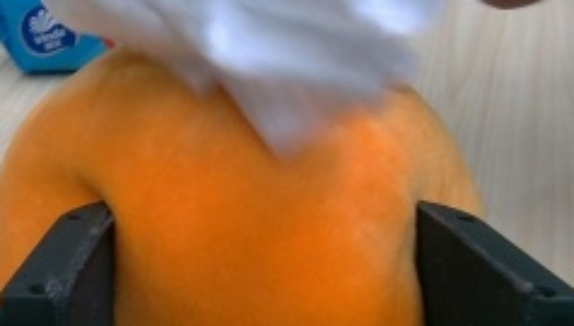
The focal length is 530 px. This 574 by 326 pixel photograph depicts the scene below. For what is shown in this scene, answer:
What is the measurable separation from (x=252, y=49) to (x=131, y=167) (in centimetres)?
2.7

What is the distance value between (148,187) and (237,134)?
16 millimetres

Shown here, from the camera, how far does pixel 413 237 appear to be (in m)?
0.091

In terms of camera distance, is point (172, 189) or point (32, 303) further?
point (172, 189)

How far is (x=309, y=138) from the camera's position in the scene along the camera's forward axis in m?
0.084

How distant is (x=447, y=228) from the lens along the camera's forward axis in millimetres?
86

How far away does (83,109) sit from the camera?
0.287 feet

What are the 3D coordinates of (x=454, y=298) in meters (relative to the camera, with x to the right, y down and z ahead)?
(0.026, 0.021, 0.084)

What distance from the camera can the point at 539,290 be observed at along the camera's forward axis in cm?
7.2

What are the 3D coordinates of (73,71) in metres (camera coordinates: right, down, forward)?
(-0.130, -0.056, 0.309)

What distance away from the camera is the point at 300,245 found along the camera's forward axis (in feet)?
0.257

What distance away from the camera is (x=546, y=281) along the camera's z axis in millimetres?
74

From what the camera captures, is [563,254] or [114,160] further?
[563,254]

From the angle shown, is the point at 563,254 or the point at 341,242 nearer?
the point at 341,242

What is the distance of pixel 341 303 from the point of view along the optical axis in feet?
0.255

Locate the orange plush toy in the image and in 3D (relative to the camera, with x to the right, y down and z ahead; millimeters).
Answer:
(249, 312), at (-6, 23, 78)
